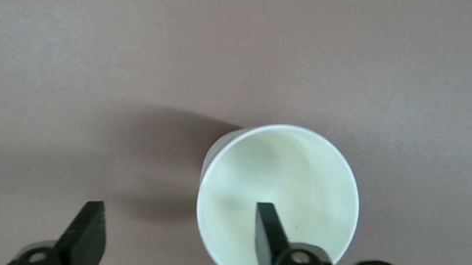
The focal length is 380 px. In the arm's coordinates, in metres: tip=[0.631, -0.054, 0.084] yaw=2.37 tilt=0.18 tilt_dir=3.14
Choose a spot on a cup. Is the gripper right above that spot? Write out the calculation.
Cup: pixel (285, 165)
Where the gripper would land: (170, 187)
Gap right in the image ≈ 0.067 m
Gap up in the image ≈ 0.017 m
Image right, in the arm's axes = (cos(yaw), sin(yaw)) = (cos(2.37), sin(2.37)) = (-0.717, 0.697)
Image up, in the arm's axes = (-sin(yaw), cos(yaw)) = (-0.697, -0.717)
Move = gap right × image right + gap up × image up = 0.067 × (-0.717, 0.697) + 0.017 × (-0.697, -0.717) = (-0.060, 0.035) m
Target = tip + move = (0.631, -0.054) + (-0.060, 0.035) = (0.571, -0.019) m
Distance to move = √((-0.060)² + 0.035²) = 0.069 m
Lined up (within 0.02 m)? 0.069 ≥ 0.02, so no
